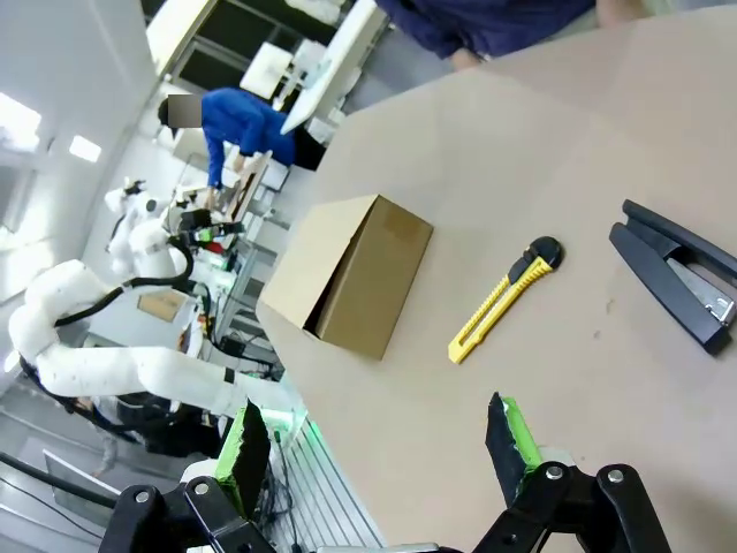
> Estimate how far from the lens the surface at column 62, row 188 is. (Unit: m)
Around 3.284 meters
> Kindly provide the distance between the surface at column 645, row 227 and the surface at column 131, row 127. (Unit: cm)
Around 615.3 centimeters
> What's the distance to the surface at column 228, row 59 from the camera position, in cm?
Around 527.9 centimeters
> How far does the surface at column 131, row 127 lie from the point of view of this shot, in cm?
Around 485.1 centimeters
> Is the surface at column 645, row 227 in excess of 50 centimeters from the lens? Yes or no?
No
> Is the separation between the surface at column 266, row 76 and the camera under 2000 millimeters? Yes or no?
No
